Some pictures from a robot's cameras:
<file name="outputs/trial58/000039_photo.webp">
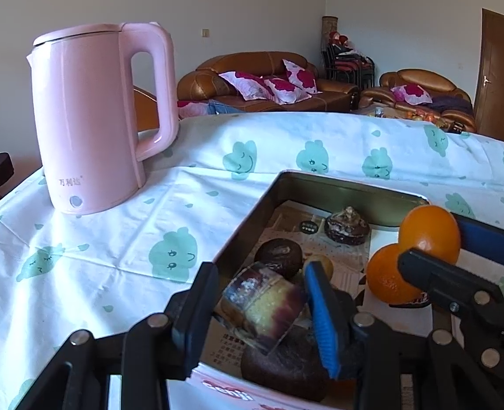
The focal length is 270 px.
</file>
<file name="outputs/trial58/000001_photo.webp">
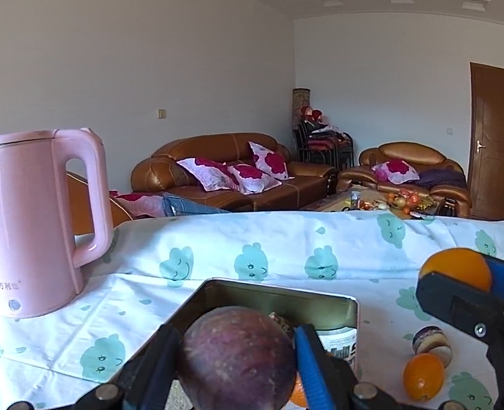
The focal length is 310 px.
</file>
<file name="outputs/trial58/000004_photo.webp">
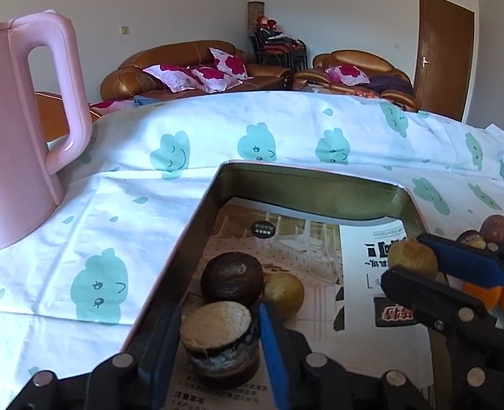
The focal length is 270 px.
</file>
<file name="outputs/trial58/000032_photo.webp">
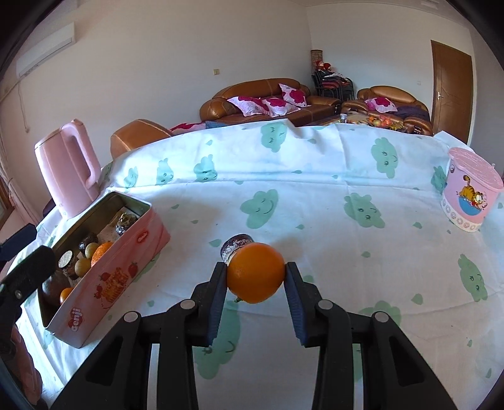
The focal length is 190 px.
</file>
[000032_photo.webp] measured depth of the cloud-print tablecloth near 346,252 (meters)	0.164
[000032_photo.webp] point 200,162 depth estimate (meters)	0.308
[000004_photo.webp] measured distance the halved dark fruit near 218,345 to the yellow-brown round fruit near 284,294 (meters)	0.050
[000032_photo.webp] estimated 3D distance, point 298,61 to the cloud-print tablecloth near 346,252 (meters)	4.059
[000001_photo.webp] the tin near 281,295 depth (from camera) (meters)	0.279
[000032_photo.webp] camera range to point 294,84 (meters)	2.622
